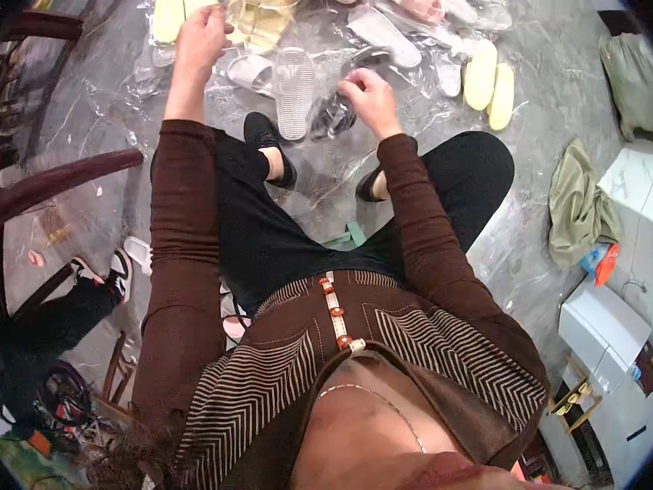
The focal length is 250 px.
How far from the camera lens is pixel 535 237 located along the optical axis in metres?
0.926

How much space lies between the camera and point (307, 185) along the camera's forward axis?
78.6 centimetres

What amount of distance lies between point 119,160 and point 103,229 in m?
0.600

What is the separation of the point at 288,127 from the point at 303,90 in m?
0.120

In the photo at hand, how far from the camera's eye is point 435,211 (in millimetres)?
351

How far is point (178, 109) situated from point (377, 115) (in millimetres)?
261

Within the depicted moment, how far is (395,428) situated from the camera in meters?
0.137

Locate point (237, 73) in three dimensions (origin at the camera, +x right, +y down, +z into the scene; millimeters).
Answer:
(-260, -507, 582)

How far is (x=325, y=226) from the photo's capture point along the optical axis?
33.66 inches

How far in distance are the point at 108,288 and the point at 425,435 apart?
49.56 inches

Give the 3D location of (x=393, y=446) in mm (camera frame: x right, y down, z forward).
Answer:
(46, 136, 125)

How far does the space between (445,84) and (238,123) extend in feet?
2.221

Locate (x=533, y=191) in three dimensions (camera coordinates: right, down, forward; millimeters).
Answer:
(928, -242, 821)

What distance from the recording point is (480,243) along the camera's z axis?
30.16 inches

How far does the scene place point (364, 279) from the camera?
394 mm

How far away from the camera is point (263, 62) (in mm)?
547

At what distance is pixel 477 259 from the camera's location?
30.97 inches
